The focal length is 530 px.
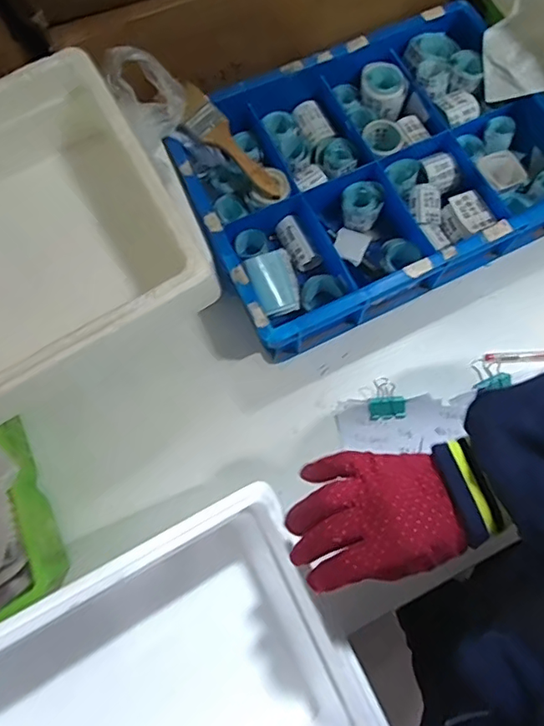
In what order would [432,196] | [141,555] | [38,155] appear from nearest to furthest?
1. [141,555]
2. [38,155]
3. [432,196]

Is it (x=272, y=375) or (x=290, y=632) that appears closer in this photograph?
(x=290, y=632)

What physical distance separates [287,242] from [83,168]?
236 millimetres

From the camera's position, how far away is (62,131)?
503 millimetres

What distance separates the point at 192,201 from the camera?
1.860 ft

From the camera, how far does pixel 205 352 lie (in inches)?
25.11

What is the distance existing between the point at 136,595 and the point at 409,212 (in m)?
0.49

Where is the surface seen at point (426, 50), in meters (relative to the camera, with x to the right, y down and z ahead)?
(0.197, -0.398, 0.619)

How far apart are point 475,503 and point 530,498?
3.7cm

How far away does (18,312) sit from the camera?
504mm

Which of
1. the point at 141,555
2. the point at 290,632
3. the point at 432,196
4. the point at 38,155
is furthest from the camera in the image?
the point at 432,196

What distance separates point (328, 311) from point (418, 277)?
101 millimetres

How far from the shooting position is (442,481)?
0.38 meters

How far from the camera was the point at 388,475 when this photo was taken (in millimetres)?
396

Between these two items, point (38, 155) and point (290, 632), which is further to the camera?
point (290, 632)

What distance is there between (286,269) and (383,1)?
14.26 inches

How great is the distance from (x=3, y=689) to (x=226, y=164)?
55.4cm

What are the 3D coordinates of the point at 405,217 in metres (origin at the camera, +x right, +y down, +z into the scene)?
(0.156, -0.172, 0.592)

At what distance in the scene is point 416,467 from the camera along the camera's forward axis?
1.315 ft

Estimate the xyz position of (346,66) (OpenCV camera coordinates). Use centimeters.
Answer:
(9.6, -38.4, 63.8)

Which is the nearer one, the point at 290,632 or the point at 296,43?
the point at 290,632

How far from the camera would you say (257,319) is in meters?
0.53

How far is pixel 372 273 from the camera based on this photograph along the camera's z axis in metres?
0.61
